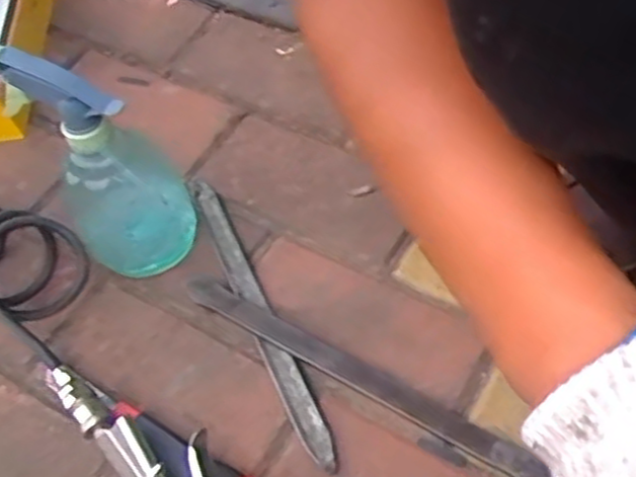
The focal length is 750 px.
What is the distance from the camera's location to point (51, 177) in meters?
0.698

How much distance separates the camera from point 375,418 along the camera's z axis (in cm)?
50.9

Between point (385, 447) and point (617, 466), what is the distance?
0.296 metres

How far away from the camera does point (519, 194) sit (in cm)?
26.9

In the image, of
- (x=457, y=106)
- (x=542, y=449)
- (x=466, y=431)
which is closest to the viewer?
(x=542, y=449)

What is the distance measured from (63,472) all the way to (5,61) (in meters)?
0.281

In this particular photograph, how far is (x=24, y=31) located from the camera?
0.786 meters

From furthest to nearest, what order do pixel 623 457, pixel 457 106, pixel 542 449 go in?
pixel 457 106
pixel 542 449
pixel 623 457

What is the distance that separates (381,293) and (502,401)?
0.121 metres

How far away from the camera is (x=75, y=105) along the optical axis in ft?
1.628

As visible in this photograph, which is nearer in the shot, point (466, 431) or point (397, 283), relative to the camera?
point (466, 431)

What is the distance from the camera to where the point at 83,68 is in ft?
2.500

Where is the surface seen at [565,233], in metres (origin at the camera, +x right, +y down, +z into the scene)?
(0.086, -0.002, 0.259)

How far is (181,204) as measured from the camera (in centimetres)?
60.2

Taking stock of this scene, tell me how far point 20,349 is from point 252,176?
230 mm

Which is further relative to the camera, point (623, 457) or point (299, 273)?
point (299, 273)

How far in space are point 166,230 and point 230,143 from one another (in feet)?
0.397

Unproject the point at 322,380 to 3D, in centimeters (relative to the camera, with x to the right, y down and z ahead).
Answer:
(0.3, 10.1, 53.7)

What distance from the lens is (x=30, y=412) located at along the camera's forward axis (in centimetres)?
56.1

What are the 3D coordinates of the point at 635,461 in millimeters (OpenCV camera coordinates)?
(91, 64, 211)

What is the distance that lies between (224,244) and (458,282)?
353mm

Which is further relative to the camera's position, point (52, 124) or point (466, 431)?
point (52, 124)

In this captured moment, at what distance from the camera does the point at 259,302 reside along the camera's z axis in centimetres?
56.9
